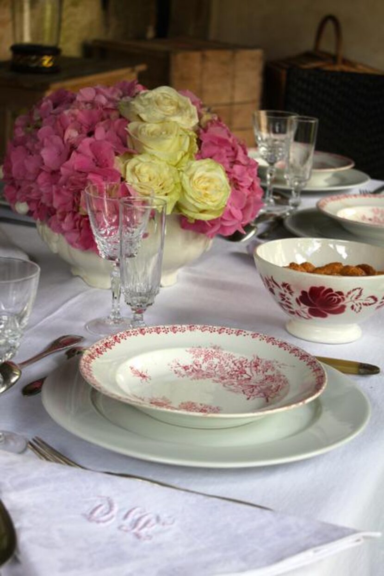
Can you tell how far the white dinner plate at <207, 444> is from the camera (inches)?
approx. 45.8 in
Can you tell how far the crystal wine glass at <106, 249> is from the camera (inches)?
approx. 57.2 in
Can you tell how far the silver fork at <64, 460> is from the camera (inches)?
approx. 45.1 in
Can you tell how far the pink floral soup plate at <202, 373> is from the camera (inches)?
approx. 50.9 in
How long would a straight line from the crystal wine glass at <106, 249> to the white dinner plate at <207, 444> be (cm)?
approx. 34.9 cm
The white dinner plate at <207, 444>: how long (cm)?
approx. 25.8 cm
